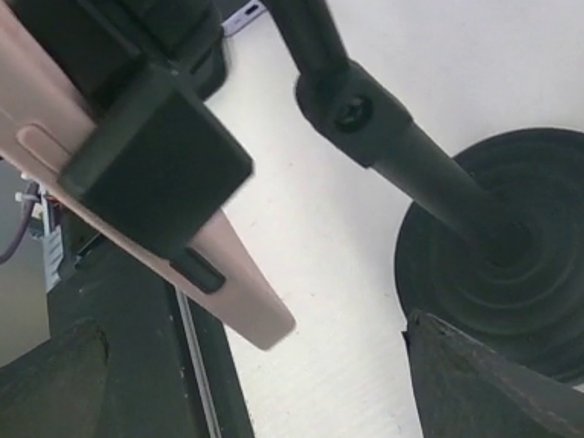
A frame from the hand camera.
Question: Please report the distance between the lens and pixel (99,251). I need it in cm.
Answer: approx. 45.1 centimetres

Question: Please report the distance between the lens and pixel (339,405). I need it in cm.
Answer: approx. 28.8 centimetres

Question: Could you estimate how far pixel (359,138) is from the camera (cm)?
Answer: approx. 16.2 centimetres

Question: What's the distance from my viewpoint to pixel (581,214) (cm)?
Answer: approx. 24.2 centimetres

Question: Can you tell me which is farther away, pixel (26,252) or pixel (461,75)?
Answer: pixel (26,252)

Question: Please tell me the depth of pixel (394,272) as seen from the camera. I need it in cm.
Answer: approx. 28.6 centimetres

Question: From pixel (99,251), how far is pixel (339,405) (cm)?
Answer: approx. 24.5 centimetres

